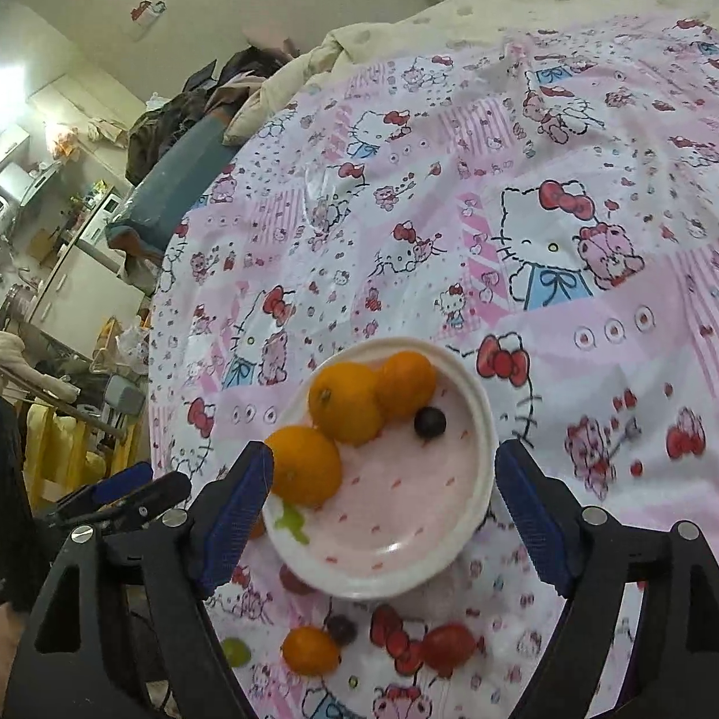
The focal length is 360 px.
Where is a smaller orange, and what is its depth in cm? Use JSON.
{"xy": [405, 386], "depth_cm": 24.1}
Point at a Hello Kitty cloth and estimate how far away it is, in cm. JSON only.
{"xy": [617, 214], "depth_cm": 22.4}
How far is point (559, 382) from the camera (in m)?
0.204
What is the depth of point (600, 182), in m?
0.243
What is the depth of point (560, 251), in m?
0.246
